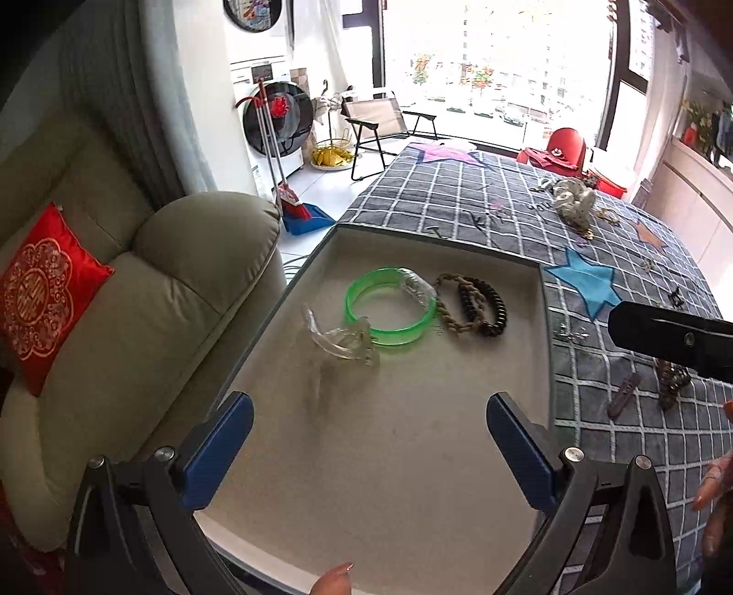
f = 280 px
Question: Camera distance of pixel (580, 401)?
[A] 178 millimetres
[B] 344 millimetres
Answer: [A] 178 millimetres

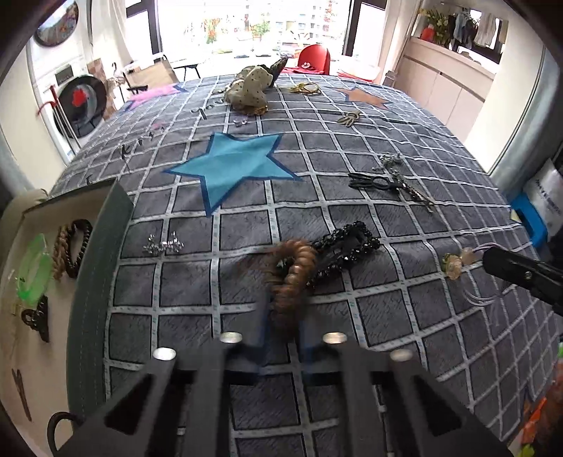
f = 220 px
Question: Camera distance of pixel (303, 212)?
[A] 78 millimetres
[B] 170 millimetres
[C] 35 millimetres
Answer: [B] 170 millimetres

